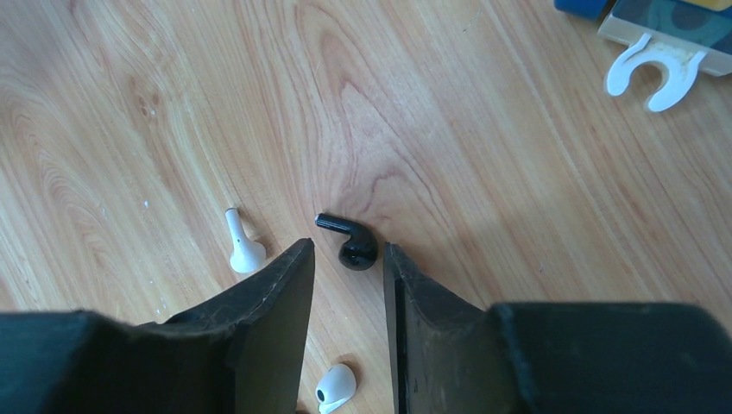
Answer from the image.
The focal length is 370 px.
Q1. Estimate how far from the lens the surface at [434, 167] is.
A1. 140 mm

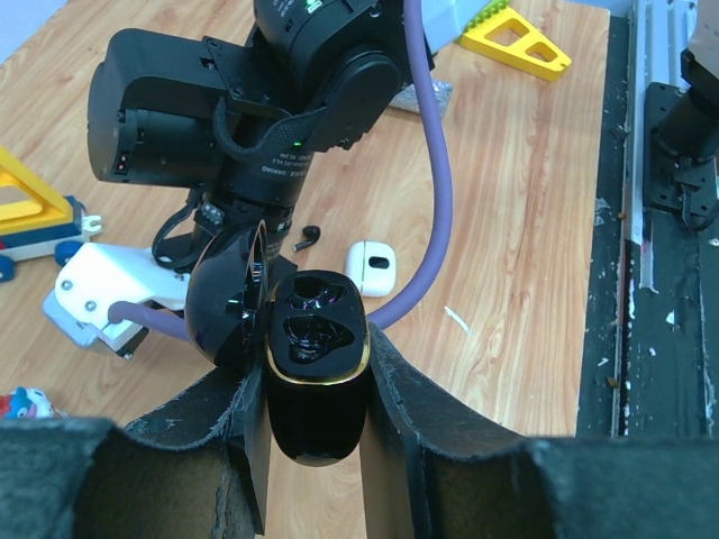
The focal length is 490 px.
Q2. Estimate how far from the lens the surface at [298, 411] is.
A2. 99 mm

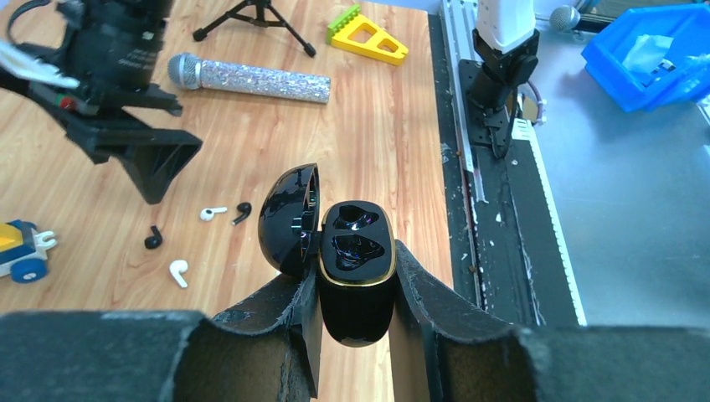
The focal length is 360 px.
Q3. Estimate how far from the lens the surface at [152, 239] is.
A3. 407 mm

